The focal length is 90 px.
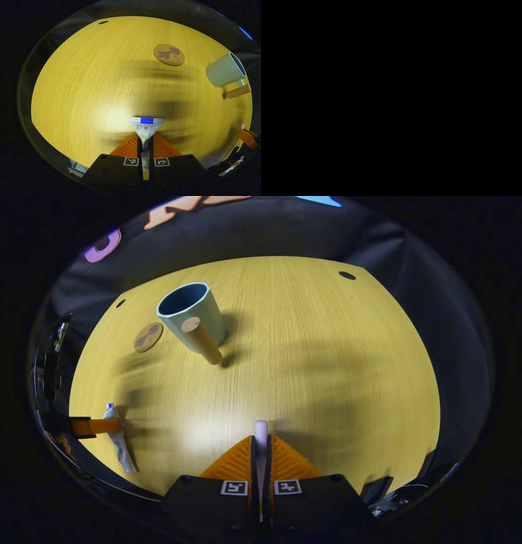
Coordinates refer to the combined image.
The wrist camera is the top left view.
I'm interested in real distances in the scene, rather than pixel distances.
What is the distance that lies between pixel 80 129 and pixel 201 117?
252 mm

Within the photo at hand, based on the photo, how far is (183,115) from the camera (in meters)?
0.137

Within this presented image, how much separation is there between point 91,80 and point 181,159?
7.81 inches

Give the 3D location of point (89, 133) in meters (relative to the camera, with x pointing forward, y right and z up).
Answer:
(0.140, -0.081, -0.074)

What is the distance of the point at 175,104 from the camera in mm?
143

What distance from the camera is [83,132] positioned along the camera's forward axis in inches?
5.53

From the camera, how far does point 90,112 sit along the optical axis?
148 mm

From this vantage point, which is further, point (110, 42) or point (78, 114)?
point (110, 42)

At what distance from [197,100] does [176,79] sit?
0.068 meters

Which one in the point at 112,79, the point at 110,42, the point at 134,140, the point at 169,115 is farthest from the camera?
the point at 110,42

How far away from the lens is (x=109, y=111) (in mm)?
147

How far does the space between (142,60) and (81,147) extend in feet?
0.798

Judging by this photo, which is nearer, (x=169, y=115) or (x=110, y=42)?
(x=169, y=115)

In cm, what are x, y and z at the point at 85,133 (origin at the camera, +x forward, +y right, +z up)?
(14.0, -9.0, -7.4)

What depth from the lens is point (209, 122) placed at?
5.03 inches

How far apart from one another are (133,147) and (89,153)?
0.372 ft

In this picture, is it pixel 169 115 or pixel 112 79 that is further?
pixel 112 79

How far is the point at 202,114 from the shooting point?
0.134 meters

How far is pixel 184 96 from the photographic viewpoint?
0.477ft

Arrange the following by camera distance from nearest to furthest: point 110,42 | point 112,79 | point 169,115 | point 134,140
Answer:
point 134,140 < point 169,115 < point 112,79 < point 110,42

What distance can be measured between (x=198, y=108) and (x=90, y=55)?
289 mm

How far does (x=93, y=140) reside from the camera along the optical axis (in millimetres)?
137

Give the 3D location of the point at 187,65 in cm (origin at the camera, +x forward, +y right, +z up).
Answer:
(16.1, 13.0, 9.0)
